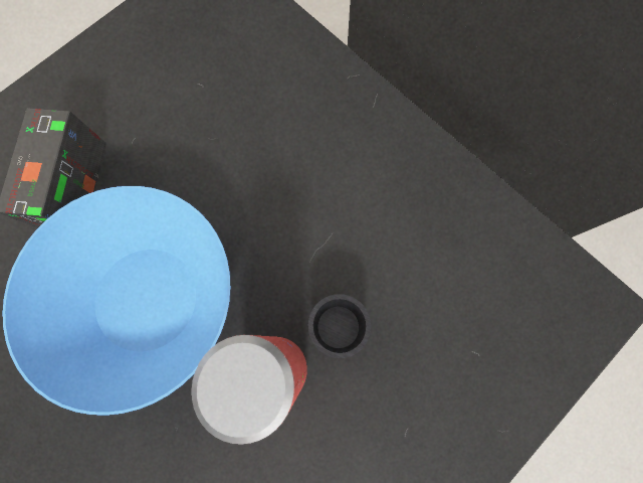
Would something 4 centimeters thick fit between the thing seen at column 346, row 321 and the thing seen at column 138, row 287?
Yes

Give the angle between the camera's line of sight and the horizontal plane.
76 degrees

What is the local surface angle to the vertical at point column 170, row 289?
90 degrees

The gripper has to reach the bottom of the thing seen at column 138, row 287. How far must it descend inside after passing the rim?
5 centimeters

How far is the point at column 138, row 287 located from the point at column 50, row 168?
12 centimeters

